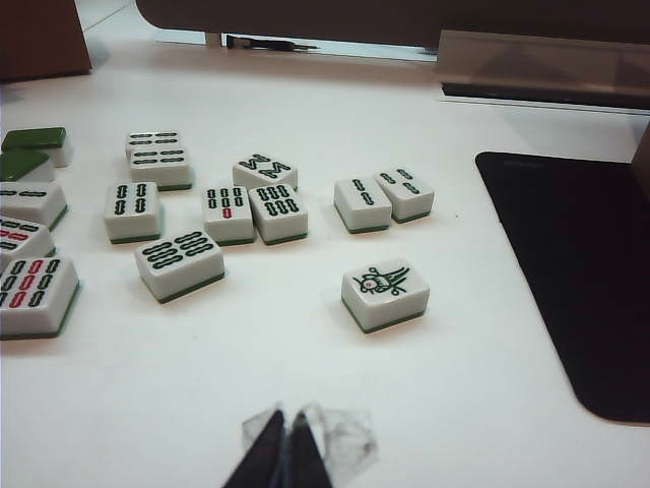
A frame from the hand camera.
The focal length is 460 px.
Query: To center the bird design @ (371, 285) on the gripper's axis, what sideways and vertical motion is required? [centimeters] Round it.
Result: Right: 3 centimeters / down: 7 centimeters
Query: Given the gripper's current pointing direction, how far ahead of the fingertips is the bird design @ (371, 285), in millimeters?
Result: 158 millimeters
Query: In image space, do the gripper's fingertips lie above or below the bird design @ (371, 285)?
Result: Below
